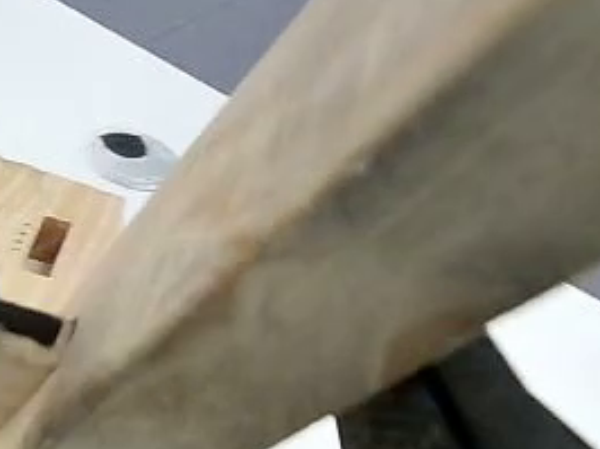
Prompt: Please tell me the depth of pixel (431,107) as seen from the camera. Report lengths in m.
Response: I'd say 0.055 metres.

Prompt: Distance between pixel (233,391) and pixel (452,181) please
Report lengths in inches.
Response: Straight line: 1.2 inches.

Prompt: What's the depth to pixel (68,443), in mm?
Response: That's 82 millimetres.

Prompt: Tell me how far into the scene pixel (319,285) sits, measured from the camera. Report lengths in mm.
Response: Looks like 62 millimetres.

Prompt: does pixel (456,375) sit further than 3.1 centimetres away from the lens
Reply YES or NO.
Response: YES.

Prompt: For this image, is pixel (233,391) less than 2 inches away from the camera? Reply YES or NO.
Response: NO.

